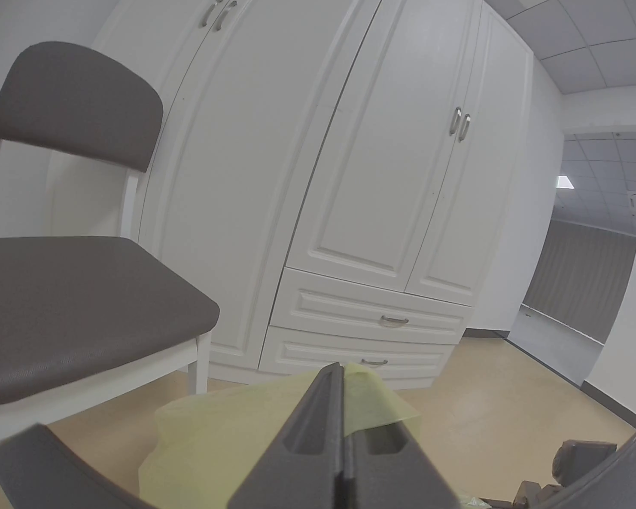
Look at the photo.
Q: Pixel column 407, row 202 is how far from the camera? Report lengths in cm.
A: 61.9 cm
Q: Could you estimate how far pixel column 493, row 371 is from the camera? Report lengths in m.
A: 1.120 m
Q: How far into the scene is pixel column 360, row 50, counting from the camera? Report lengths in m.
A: 0.478 m
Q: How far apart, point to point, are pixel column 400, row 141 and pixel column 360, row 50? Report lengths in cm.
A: 29.2 cm
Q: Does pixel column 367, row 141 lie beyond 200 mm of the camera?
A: yes
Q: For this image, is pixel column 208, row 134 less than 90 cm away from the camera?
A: yes
